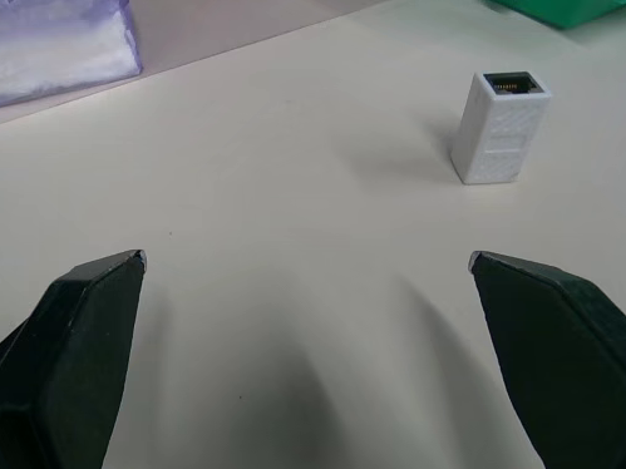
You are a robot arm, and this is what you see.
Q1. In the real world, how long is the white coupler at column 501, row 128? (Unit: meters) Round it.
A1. Roughly 0.04 meters

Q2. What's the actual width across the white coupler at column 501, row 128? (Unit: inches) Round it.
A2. Roughly 1 inch

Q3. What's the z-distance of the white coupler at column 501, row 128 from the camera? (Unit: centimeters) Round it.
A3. Roughly 16 centimeters

